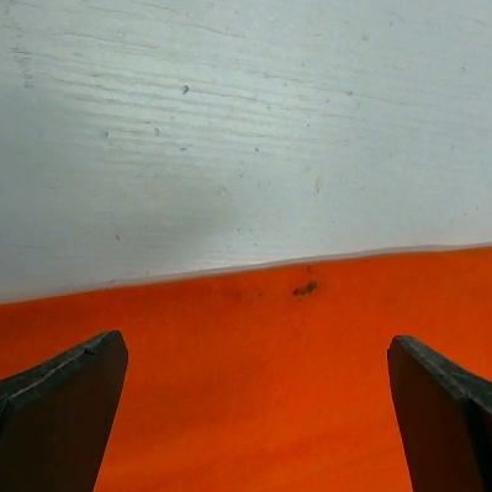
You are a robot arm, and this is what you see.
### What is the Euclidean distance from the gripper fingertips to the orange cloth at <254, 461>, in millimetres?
approx. 113 mm

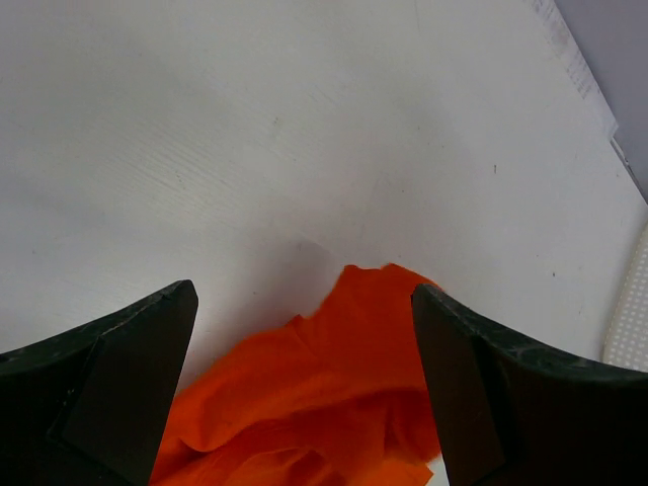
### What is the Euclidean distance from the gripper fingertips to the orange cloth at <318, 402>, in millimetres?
approx. 169 mm

